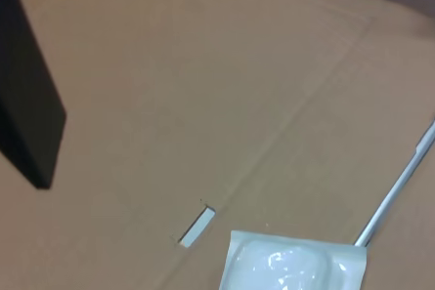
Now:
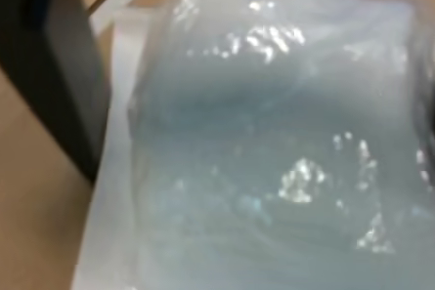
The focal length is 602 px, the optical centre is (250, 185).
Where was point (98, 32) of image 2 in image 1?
[197, 236]
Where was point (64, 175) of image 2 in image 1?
out of view
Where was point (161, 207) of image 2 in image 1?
out of view
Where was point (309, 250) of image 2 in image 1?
out of view
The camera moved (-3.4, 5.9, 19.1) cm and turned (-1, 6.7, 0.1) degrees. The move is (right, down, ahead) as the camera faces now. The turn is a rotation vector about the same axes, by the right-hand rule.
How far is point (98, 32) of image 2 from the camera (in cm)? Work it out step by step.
Match in image 1: (197, 236)
Lens distortion: small
With the camera's turn undone = (197, 236) rotated by (1, -6.7, -0.1) degrees = (125, 226)
Shift in y = 226 - 32 = 194 px
Pixels from centre = 226 - 185 = 41 px
Depth = (focal length * move down - pixels from centre * move ahead) / shift = (602 * 5.9 - 41 * 19.1) / 194 = (3551.8 - 783.1) / 194 = 2768.7 / 194 = 14.3 cm
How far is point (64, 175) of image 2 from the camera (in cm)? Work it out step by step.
Match in image 1: out of view, so can't triangulate
Depth by eye ≈ 12.4 cm
